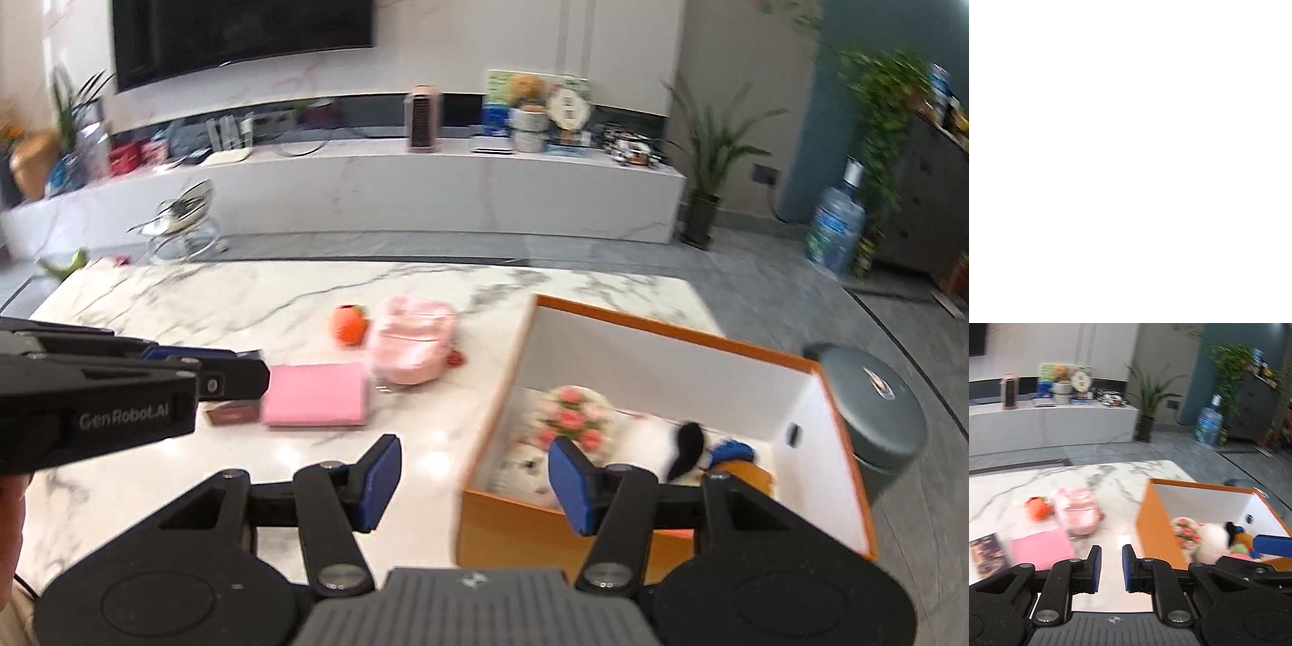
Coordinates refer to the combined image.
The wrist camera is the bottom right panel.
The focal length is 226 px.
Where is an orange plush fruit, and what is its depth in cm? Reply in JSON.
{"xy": [1037, 508], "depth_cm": 41.8}
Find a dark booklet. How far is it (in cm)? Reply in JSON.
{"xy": [988, 554], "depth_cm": 31.5}
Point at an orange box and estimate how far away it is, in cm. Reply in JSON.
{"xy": [1154, 519], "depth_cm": 37.7}
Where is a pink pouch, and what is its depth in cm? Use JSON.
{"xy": [1076, 510], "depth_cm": 42.1}
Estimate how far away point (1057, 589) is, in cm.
7.8
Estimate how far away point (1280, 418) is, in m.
3.366
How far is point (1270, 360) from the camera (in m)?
2.344
